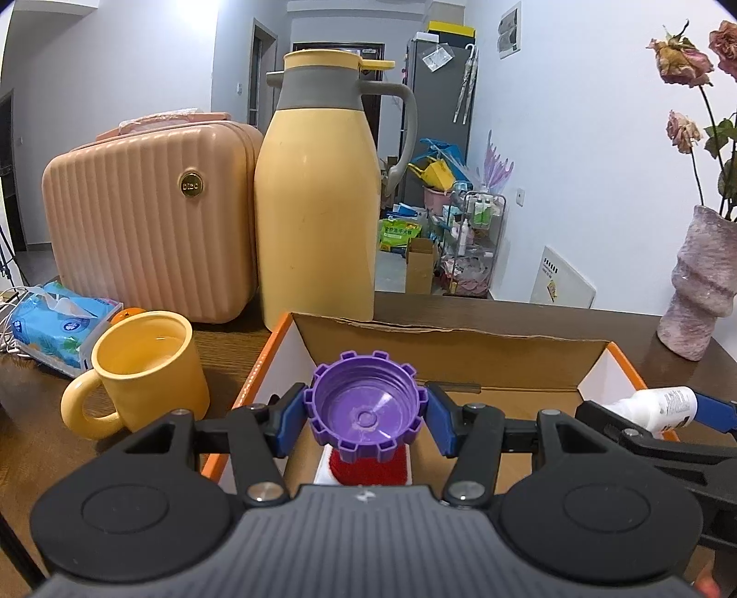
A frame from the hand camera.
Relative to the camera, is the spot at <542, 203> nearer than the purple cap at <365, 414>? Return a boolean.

False

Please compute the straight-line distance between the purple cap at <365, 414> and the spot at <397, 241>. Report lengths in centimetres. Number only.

250

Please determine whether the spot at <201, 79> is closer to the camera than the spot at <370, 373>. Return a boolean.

False

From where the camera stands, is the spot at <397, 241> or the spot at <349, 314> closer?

spot at <349, 314>

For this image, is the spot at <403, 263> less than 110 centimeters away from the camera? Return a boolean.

False

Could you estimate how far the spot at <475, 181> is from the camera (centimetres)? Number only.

207

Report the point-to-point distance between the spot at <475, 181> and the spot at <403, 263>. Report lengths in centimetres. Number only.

80

